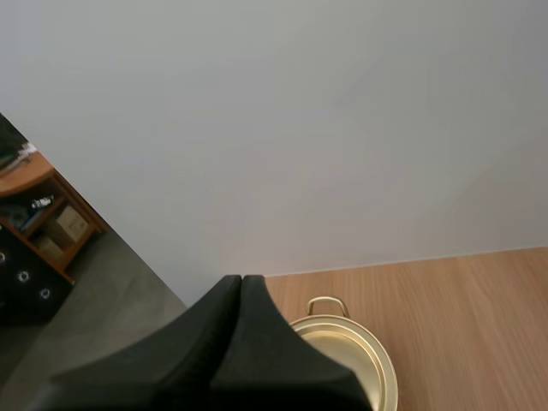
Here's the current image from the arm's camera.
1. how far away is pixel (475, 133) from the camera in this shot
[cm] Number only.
37.7
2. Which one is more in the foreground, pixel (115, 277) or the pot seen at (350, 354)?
pot seen at (350, 354)
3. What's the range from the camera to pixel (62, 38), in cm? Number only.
34.8
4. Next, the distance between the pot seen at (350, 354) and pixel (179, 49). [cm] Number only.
38.6
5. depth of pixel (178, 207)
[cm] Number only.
51.0
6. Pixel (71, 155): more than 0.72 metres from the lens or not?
no
